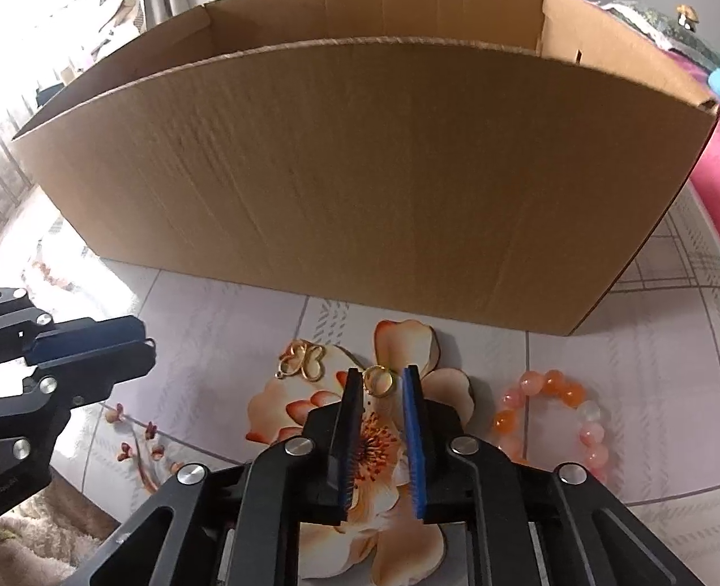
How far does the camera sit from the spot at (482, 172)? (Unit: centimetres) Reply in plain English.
About 7.5cm from the camera.
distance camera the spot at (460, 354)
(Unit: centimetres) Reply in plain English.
The depth is 13.6cm.
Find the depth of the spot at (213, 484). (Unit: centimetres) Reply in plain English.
About 6.7cm from the camera.
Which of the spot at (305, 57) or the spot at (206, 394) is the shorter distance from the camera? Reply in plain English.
The spot at (305, 57) is closest.
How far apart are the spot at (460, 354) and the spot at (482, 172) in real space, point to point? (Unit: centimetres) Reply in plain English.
My estimate is 8.2cm.
